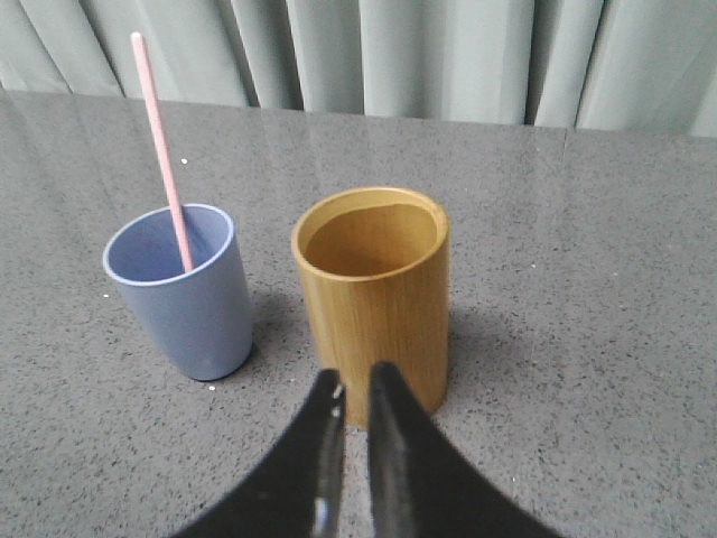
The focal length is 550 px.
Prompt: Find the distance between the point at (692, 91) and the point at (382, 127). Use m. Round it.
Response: Around 0.32 metres.

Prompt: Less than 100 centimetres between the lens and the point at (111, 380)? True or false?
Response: True.

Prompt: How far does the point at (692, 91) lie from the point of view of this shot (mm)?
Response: Around 567 millimetres.

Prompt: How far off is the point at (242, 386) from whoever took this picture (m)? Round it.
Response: Around 0.38 metres.

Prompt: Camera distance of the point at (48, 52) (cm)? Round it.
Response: Around 78 centimetres.

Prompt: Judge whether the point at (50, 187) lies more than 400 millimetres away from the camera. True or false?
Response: True.

